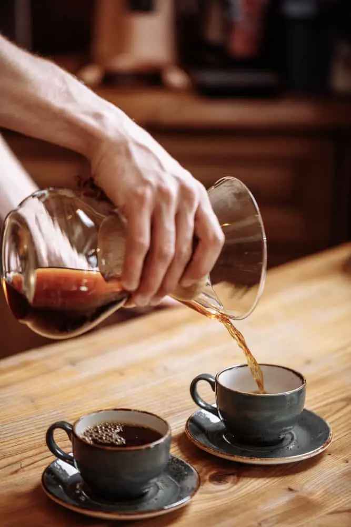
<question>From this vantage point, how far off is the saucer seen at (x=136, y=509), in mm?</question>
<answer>1083</answer>
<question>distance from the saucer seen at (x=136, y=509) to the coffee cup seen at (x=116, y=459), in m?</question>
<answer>0.051</answer>
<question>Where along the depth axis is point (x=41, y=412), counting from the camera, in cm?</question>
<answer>130.8</answer>
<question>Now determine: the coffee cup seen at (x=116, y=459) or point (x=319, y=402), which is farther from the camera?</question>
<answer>point (x=319, y=402)</answer>
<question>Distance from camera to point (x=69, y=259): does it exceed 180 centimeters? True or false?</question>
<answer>false</answer>
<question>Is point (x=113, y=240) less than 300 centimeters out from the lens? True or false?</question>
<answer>true</answer>
